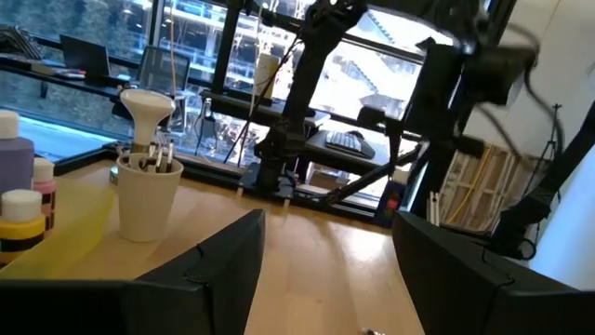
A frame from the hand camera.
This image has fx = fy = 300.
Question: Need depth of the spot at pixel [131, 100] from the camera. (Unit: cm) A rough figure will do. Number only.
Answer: 52

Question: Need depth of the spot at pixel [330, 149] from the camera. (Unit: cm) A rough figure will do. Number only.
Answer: 109

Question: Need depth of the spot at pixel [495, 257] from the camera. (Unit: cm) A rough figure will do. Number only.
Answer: 7

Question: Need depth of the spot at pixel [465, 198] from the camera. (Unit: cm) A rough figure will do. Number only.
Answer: 335

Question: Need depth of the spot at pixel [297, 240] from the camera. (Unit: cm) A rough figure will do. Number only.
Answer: 54

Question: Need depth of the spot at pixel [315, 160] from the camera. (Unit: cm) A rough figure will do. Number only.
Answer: 109

